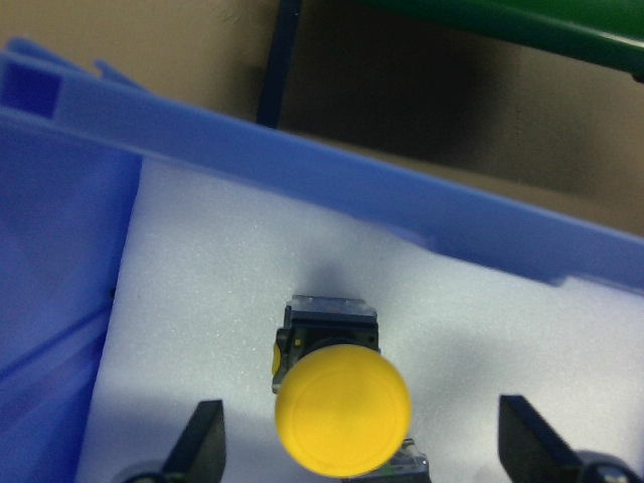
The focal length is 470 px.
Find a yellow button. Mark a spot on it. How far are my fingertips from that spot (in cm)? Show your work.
Where the fingertips would meet: pixel (358, 410), depth ≈ 16.0 cm
Yellow button: pixel (343, 405), depth ≈ 12.7 cm
Ahead = object depth - fingertip depth = 12.7 - 16.0 = -3.3 cm
Right of the fingertips ≈ -0.6 cm
Down from the fingertips ≈ -1.3 cm
Straight-line distance = √(ahead² + right² + down²) = √((-3.3)² + (-0.6)² + (-1.3)²) = 3.6 cm
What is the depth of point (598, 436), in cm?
22.2
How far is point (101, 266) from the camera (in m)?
0.19
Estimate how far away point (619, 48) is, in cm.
16.1
